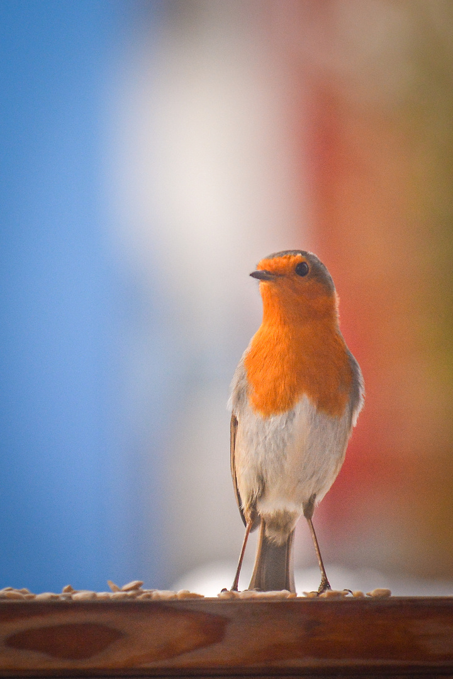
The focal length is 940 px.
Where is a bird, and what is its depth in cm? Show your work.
Pixel: (291, 413)
Edge pixels: (272, 589), (305, 253)
Size in pixels = √((305 - 272)² + (589 - 253)²) = 338 px
True size ≈ 13.5 cm
Distance from the camera = focal length · true size / size in pixels = 940 · 13.5 / 338 = 37.5 cm
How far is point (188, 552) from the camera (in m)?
0.45
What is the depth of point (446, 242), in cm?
48.8
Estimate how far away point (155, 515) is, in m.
0.45
